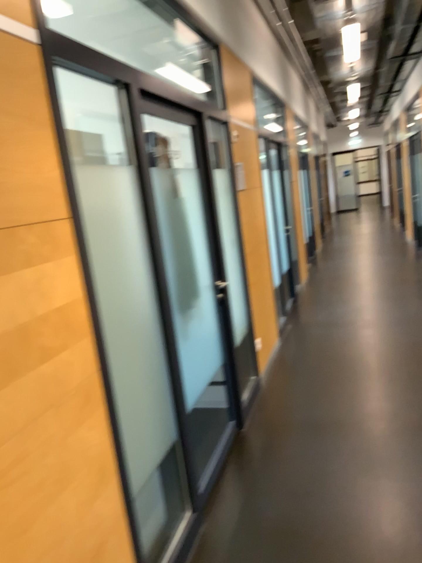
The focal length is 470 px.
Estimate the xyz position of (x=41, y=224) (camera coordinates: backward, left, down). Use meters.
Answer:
(-1.32, 0.47, -0.14)

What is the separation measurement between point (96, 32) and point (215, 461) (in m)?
3.45

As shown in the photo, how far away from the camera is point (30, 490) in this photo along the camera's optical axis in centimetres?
121

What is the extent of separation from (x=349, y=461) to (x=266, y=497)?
0.55 m

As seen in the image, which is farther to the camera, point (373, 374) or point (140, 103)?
point (373, 374)

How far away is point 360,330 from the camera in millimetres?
4855

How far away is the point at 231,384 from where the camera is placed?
3164mm

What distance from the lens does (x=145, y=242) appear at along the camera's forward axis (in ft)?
6.60

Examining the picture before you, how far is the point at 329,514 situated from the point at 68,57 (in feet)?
7.41

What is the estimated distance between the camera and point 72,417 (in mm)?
1395

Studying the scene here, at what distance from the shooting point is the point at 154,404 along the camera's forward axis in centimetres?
201

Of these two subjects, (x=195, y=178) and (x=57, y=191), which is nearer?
(x=57, y=191)

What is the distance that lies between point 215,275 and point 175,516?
138cm

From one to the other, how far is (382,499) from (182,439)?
104 cm

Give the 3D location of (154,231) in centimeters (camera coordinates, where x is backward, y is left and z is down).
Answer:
(-208, 25, -20)

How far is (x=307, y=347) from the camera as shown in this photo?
14.9ft

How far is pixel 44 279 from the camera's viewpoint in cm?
131

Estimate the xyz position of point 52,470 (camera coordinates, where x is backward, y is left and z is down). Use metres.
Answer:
(-1.29, 0.43, 0.53)

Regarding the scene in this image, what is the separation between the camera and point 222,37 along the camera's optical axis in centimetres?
352

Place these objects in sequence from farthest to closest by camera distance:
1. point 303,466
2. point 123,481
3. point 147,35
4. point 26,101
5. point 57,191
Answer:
point 147,35 → point 303,466 → point 123,481 → point 57,191 → point 26,101

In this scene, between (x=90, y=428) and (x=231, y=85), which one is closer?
(x=90, y=428)

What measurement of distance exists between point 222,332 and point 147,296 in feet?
3.67

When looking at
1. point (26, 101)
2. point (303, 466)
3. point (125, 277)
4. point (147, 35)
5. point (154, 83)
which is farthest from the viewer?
point (147, 35)
